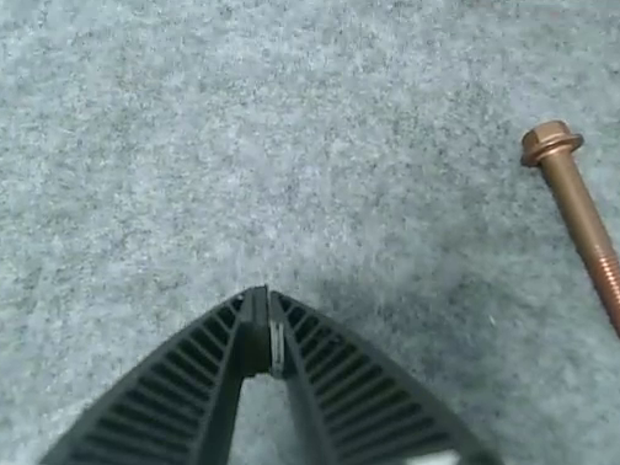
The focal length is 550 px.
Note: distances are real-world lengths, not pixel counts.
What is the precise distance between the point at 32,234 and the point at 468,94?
0.17 meters

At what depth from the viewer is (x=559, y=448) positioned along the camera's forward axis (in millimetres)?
164

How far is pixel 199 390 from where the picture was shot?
0.321 feet

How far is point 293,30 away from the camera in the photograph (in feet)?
0.73

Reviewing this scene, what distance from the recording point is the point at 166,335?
17.2cm

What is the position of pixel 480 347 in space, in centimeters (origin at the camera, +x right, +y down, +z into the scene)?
(5.3, 3.5, 17.5)

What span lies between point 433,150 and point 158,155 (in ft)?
0.33

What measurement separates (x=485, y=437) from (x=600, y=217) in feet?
0.28

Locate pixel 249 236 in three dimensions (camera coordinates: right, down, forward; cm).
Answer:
(-2.0, 0.1, 18.6)

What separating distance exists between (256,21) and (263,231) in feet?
0.31

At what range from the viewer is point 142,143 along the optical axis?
199 mm

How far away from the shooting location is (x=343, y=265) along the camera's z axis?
0.602 ft

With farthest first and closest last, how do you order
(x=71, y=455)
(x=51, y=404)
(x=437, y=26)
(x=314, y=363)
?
(x=437, y=26) → (x=51, y=404) → (x=314, y=363) → (x=71, y=455)

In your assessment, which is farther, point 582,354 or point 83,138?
point 83,138

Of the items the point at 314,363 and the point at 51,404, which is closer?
the point at 314,363

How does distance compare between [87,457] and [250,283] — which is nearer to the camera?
[87,457]

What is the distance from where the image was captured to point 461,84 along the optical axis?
0.705 ft

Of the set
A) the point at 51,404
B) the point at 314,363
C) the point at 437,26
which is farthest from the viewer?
the point at 437,26

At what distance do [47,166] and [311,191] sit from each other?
0.09 metres

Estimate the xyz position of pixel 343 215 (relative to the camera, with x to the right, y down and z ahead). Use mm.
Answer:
(12, -6, 190)

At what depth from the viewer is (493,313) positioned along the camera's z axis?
0.18m

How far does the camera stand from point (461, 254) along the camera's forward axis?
0.19 m

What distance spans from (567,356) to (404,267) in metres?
0.06
